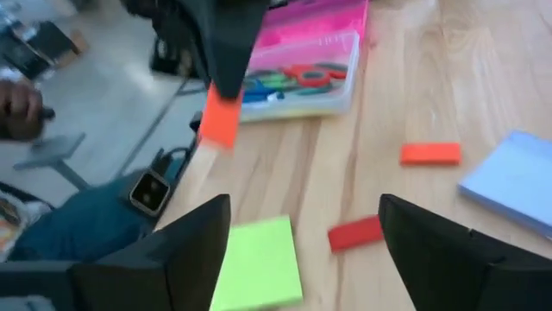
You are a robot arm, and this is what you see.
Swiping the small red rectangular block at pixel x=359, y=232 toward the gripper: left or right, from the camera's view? left
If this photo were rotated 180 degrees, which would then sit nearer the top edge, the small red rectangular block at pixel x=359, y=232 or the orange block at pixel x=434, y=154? the small red rectangular block
